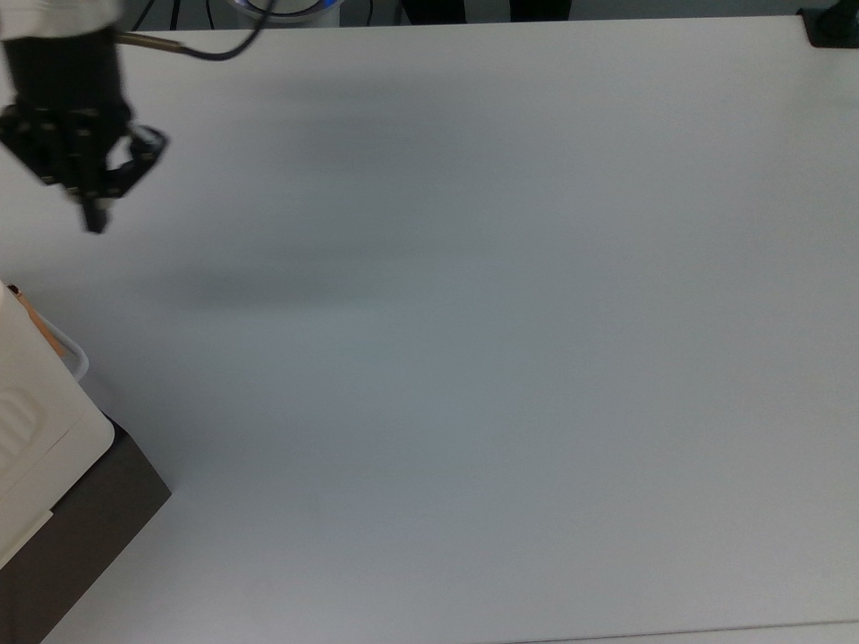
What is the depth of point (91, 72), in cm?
51.8
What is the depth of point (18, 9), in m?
0.47
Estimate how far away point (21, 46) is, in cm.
49.8
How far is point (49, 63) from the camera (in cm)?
50.3
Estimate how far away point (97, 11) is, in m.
0.49
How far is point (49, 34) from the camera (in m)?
0.50
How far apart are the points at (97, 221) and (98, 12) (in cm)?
18.6
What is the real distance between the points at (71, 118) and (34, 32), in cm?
7.6
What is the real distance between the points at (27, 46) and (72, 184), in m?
0.13
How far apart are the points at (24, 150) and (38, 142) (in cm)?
1.5
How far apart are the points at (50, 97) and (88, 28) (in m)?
0.05
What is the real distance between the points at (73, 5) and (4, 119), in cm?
13.9
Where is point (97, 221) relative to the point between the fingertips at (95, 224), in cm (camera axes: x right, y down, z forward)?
0.6, -0.1, -1.3
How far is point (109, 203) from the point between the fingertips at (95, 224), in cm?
2.6
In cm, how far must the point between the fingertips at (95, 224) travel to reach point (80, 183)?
4.6
